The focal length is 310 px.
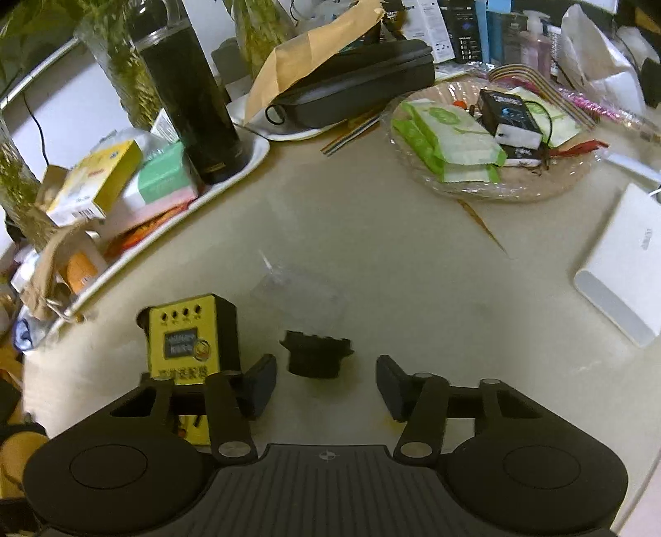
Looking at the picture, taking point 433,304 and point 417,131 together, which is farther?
point 417,131

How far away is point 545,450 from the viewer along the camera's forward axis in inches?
1.86

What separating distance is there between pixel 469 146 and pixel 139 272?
33.4 cm

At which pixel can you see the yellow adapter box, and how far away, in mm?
(188, 345), 160 mm

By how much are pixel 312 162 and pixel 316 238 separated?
11.9 centimetres

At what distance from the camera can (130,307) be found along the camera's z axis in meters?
0.259

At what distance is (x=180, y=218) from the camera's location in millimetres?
291

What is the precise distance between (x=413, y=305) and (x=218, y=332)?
0.120 metres

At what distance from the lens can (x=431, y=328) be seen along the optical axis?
0.181 metres

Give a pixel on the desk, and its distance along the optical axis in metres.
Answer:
(393, 264), 0.215 metres

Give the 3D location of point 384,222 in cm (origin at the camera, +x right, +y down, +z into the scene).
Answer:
(4.6, -5.2, 24.1)

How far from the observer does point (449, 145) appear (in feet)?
0.675

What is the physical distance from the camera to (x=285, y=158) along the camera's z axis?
33.9cm

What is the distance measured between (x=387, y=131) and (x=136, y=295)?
1.002 ft

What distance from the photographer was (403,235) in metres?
0.229

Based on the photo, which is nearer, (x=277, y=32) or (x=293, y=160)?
(x=293, y=160)

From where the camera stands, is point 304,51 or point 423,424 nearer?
point 423,424

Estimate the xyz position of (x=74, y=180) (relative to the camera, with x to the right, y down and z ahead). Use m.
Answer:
(-0.310, -0.130, 0.267)

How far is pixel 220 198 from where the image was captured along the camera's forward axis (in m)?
0.321
